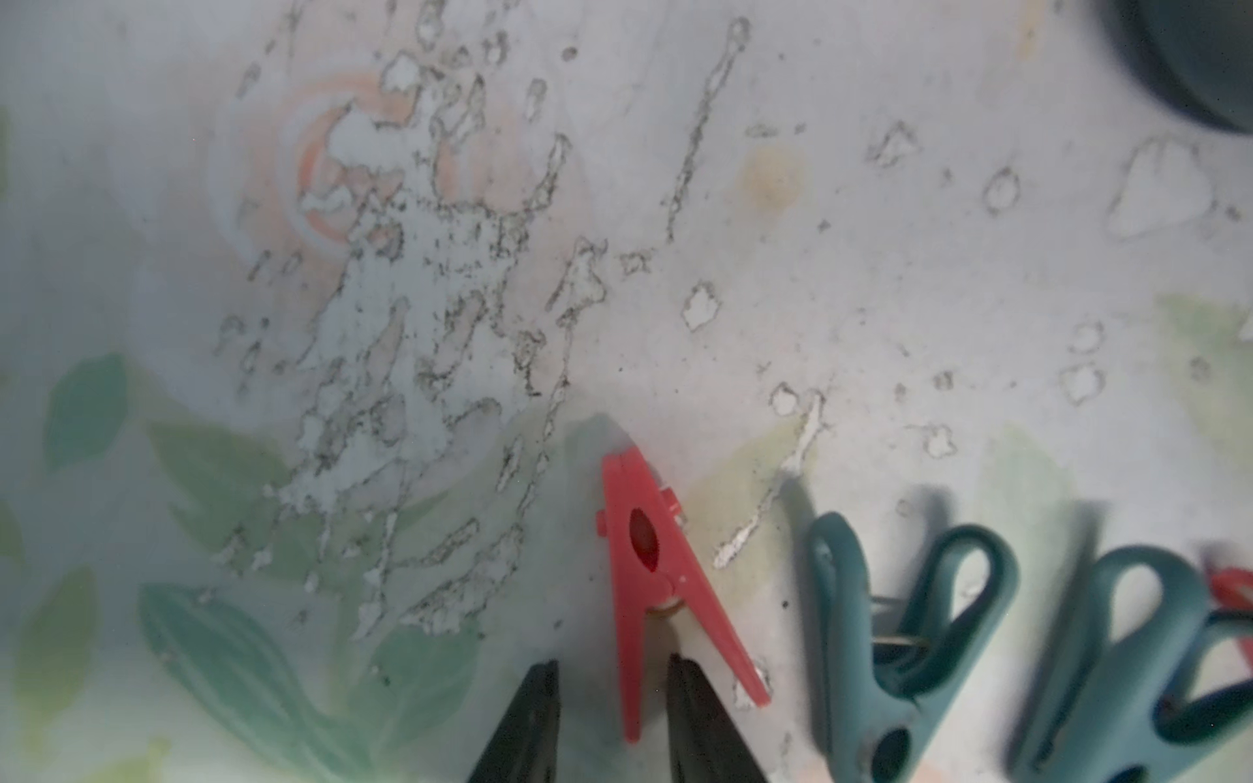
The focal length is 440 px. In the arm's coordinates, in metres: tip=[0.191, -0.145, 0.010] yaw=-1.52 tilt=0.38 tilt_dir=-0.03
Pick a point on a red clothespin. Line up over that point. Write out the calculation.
Red clothespin: pixel (643, 562)
Where the gripper would land: (613, 666)
Error right in the image ≈ 0.005 m
Error up in the image ≈ 0.024 m
Image right, in the arm's axes = (cos(yaw), sin(yaw)) = (cos(-1.52), sin(-1.52)) = (0.051, -0.999)
Image up, in the arm's axes = (-sin(yaw), cos(yaw)) = (0.999, 0.051)
Move = error right · image right + error up · image up = 0.005 · (0.051, -0.999) + 0.024 · (0.999, 0.051) = (0.024, -0.004) m
Goal = tip + move = (0.191, -0.145) + (0.024, -0.004) = (0.215, -0.149) m
Length of the move = √(0.024² + (-0.004)²) = 0.024 m
Lined up already (within 0.02 m)? 0.024 ≥ 0.02, so no
